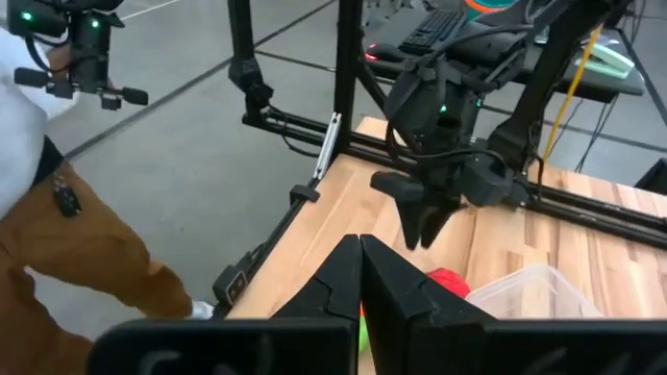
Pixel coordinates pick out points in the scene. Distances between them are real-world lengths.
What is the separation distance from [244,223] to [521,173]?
4.591 ft

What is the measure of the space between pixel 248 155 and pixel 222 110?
629 mm

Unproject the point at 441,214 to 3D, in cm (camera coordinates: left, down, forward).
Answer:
(-14.4, 3.1, 43.5)

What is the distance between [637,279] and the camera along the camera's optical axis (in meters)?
0.603

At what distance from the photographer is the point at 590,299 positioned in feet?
1.867

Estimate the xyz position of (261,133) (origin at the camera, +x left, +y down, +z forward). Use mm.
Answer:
(503, -406, 2414)

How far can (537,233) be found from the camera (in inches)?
26.28

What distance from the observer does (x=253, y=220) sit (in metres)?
1.823

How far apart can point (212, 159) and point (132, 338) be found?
2.282 metres

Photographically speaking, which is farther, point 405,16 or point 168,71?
point 168,71

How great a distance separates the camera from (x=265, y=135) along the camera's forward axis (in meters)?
2.395

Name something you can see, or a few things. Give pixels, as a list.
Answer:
- person (63, 240)

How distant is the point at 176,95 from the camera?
2757 millimetres

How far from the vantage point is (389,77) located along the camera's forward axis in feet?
3.579

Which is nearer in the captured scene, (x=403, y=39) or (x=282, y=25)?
(x=403, y=39)

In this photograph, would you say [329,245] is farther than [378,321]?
Yes

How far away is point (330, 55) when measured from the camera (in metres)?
3.523

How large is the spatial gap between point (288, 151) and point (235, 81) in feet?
4.811
